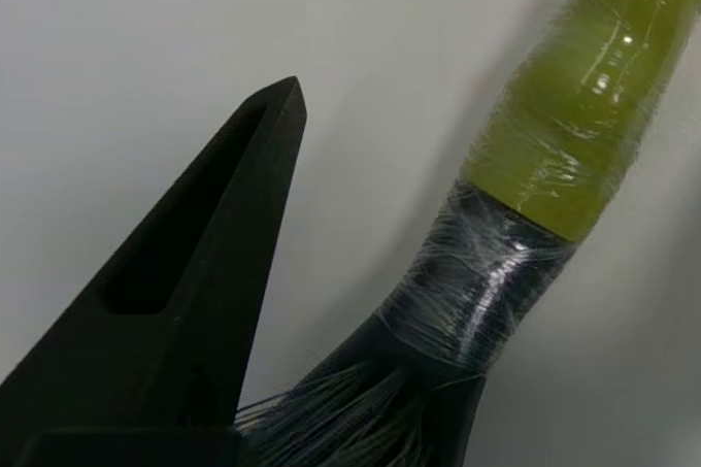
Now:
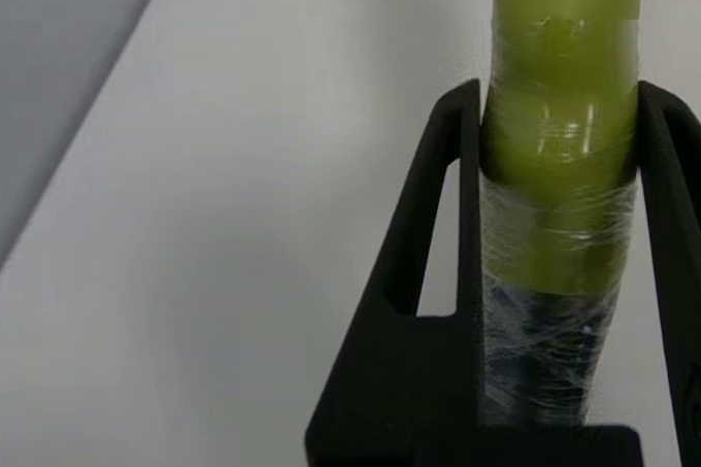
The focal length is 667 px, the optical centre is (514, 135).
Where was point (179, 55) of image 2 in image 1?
[43, 47]
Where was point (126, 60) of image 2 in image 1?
out of view
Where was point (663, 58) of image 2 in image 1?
out of view
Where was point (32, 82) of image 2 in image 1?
out of view
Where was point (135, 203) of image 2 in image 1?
out of view
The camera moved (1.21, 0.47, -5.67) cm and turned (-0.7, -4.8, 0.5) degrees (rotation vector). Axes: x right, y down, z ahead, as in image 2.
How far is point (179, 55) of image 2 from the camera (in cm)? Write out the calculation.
Match in image 1: (43, 47)
Lens distortion: small
Without the rotation = (43, 47) rotated by (0.7, 4.8, -0.5) degrees = (121, 47)
Shift in x = 121 - 179 = -58 px
Pixels from centre = 121 - 514 = -393 px
Depth = (focal length · move right - pixels from centre · move ahead) / shift = (667 · 1.21 - (-393) · (-5.67)) / (-58) = (807.07 - 2228.31) / (-58) = -1421.24 / (-58) = 24.5 cm
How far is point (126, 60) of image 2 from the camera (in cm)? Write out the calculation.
Match in image 1: out of view, so can't triangulate
Depth ≈ 24.3 cm
